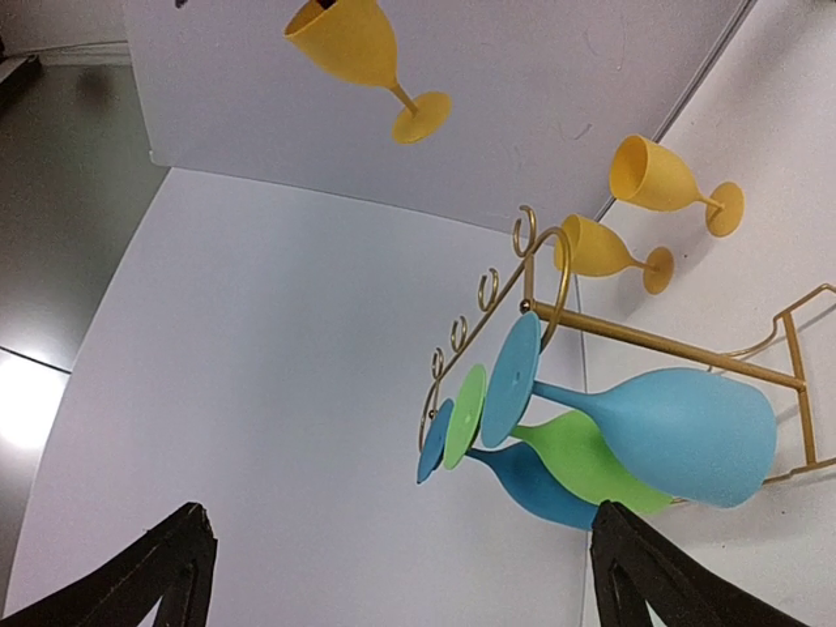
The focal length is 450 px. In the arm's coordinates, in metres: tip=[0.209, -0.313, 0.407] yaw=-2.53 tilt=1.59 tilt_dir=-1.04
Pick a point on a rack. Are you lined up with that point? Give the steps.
Rack: pixel (753, 371)
Where the gripper would land if lowered straight down: right of the picture
Gap right in the picture: about 0.008 m, after correcting for the viewing angle (in raw pixels, the point is left of the landing spot)
Gap up in the picture: about 0.167 m
Picture right, in the arm's axes = (cos(yaw), sin(yaw)) = (cos(-2.53), sin(-2.53)) = (-0.819, -0.574)
Picture up, in the arm's axes = (-sin(yaw), cos(yaw)) = (0.574, -0.819)
Move = gap right * picture right + gap up * picture up = 0.008 * (-0.819, -0.574) + 0.167 * (0.574, -0.819) = (0.089, -0.141) m
Goal = tip + move = (0.209, -0.313) + (0.089, -0.141) = (0.298, -0.454) m
Length of the move = sqrt(0.089^2 + (-0.141)^2) = 0.167 m
Lined up (within 0.02 m)? 0.167 >= 0.02, so no
